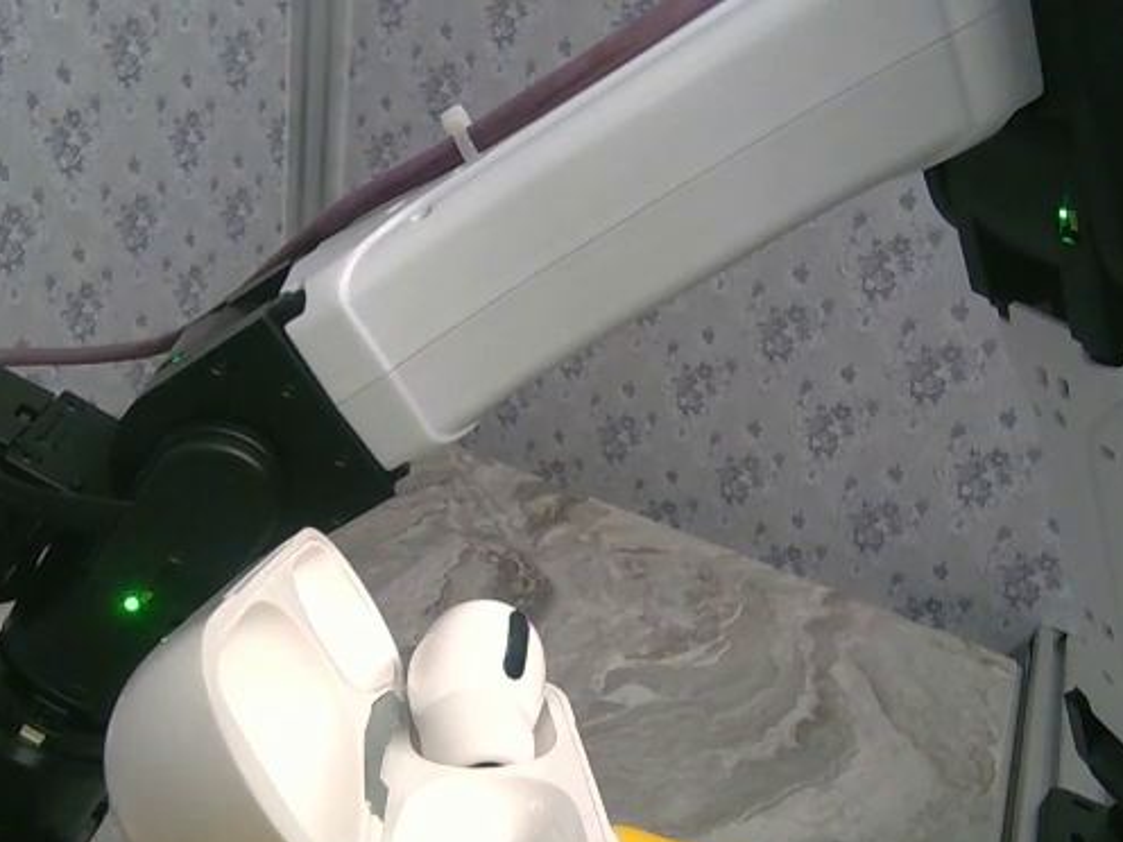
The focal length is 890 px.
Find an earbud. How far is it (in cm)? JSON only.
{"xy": [478, 668], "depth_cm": 9.1}
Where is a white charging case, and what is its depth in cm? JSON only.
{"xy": [272, 786], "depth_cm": 5.5}
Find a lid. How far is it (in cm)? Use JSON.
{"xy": [238, 725], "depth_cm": 5.5}
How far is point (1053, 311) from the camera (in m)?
0.253
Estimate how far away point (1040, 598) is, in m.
0.670
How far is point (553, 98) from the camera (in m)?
0.219
